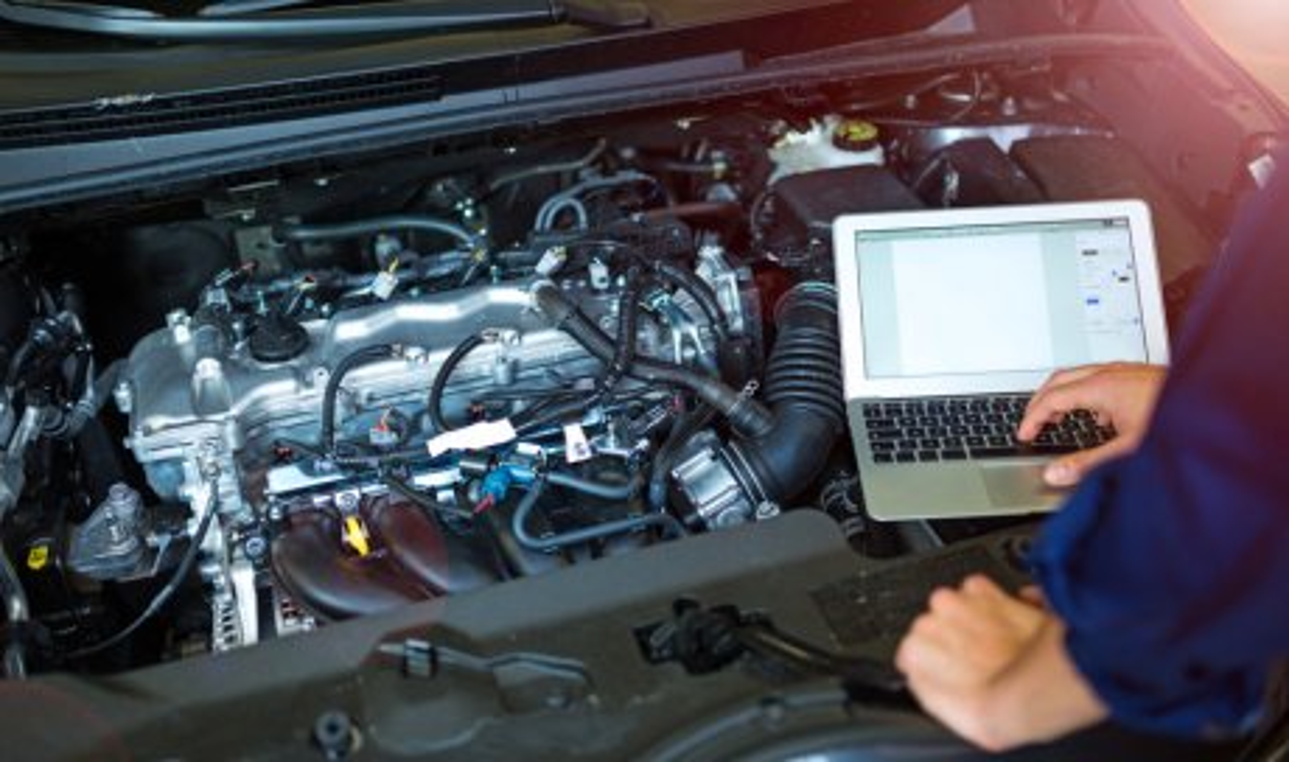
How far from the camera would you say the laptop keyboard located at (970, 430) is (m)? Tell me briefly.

I'd estimate 1.91m.

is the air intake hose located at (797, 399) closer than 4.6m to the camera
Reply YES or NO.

YES.

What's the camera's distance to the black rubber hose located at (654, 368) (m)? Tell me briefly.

The depth is 1.92m.

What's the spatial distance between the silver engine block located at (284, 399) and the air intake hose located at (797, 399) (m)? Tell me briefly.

They're about 0.49m apart.

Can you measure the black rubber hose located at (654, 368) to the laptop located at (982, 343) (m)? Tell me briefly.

Just about 0.32m.

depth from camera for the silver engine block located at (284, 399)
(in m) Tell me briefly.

I'd estimate 1.92m.

